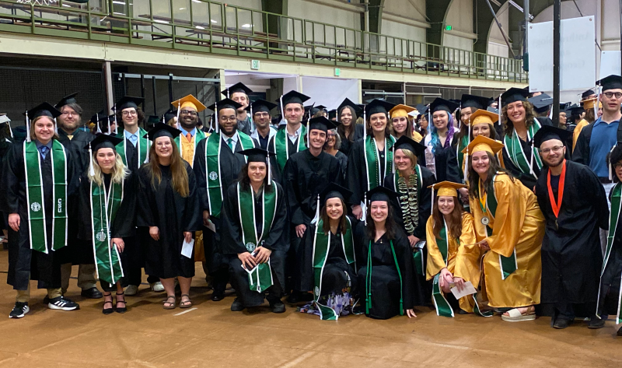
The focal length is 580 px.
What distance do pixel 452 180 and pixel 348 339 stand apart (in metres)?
2.19

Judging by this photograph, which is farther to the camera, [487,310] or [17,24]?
[17,24]

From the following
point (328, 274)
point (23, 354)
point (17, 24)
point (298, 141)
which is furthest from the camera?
point (17, 24)

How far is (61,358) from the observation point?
4219 mm

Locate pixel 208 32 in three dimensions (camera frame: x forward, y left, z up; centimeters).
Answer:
(1409, 248, 368)

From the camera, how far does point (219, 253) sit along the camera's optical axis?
5785 millimetres

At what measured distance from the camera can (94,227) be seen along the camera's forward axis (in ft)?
17.8

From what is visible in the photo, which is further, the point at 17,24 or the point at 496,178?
the point at 17,24

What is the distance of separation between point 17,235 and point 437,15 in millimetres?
23472

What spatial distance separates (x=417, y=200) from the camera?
17.9 feet

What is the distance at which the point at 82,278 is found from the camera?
19.9 ft

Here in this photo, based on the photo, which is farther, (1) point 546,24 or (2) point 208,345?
(1) point 546,24

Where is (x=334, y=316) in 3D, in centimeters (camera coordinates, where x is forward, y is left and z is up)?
(498, -20, -113)

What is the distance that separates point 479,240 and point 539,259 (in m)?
0.51

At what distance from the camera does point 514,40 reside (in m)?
32.2

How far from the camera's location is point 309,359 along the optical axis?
3965 mm

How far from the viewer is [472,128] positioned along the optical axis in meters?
5.58

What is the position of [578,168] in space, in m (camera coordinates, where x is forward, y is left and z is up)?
(4.50, -2.07, 0.12)

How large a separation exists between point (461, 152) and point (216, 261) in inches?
104

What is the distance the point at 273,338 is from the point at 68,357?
1.51 metres

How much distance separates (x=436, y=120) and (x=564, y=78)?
56.8 inches

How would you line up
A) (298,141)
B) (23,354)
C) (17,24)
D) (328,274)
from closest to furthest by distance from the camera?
(23,354), (328,274), (298,141), (17,24)

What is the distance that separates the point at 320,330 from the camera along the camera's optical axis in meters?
4.66
